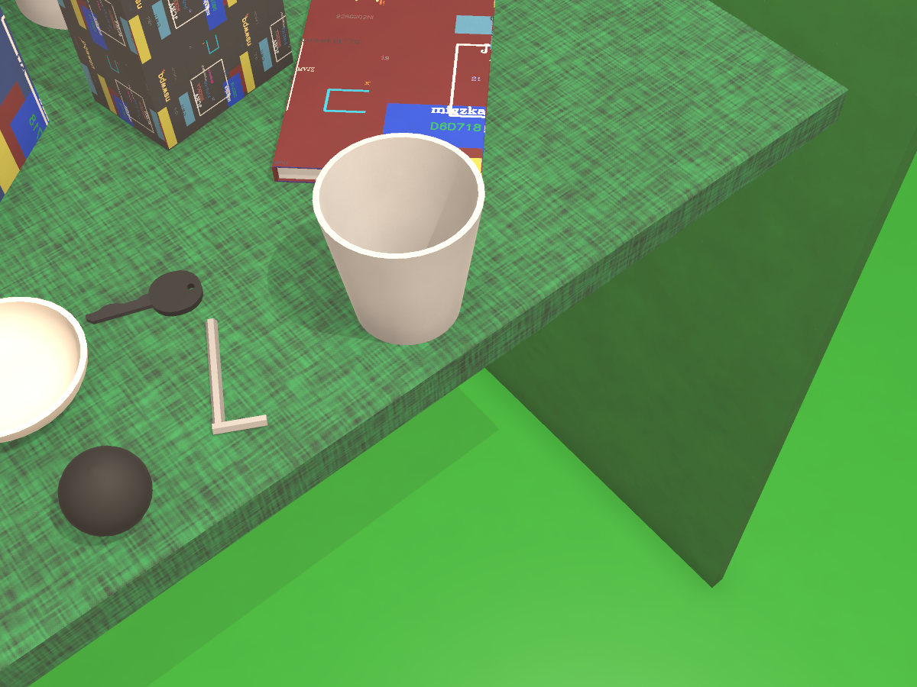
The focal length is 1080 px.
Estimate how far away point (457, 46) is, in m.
0.661
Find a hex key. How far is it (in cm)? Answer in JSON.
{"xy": [218, 390], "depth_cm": 52.4}
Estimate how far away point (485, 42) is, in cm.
66.3
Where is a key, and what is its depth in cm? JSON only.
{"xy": [160, 297], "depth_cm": 56.0}
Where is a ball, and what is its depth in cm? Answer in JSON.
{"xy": [105, 491], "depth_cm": 45.7}
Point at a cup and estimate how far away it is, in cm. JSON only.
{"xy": [401, 217], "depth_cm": 55.1}
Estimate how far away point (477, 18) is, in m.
0.676
